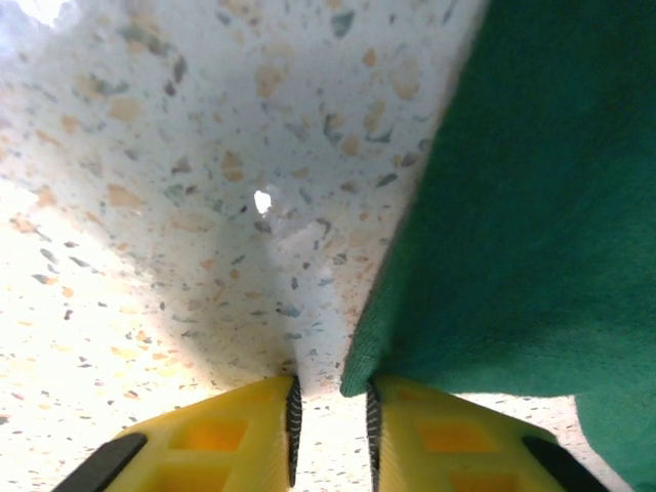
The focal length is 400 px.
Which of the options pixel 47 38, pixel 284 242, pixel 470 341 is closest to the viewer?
pixel 47 38

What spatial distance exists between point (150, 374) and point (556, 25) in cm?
8.8

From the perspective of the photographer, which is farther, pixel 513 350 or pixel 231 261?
pixel 513 350

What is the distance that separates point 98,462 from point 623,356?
3.97 inches

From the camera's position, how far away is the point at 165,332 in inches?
2.85

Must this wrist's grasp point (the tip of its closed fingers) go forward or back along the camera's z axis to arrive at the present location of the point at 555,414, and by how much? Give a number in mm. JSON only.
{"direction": "forward", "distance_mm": 36}

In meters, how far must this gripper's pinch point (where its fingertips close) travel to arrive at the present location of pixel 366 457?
0.059

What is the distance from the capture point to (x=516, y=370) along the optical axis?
8.8 centimetres

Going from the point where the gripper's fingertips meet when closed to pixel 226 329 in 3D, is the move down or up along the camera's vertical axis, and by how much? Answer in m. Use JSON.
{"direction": "up", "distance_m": 0.019}

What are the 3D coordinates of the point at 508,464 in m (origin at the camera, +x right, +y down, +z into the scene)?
(0.025, 0.031, 0.055)

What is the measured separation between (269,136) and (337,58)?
1.2 centimetres

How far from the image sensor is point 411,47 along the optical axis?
4.2 cm

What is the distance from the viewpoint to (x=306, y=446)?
4.78 inches

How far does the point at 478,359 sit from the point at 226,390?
5.6cm

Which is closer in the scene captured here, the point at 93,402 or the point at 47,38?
the point at 47,38

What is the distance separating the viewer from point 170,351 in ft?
0.252

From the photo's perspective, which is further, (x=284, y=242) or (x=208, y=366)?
(x=208, y=366)

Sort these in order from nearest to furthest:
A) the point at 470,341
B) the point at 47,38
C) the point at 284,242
the point at 47,38 < the point at 284,242 < the point at 470,341

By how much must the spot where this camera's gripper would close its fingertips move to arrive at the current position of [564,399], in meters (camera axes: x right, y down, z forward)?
(0.071, 0.013, 0.027)

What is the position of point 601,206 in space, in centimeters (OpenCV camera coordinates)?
(4.1, -0.6, 6.0)

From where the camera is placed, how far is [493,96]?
0.047 m

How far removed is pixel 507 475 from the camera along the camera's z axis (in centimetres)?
5.4

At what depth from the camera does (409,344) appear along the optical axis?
0.081 meters

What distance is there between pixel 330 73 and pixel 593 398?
0.119 m

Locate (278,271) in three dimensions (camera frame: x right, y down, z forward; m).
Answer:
(-0.008, 0.004, 0.065)

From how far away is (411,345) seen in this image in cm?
8.1
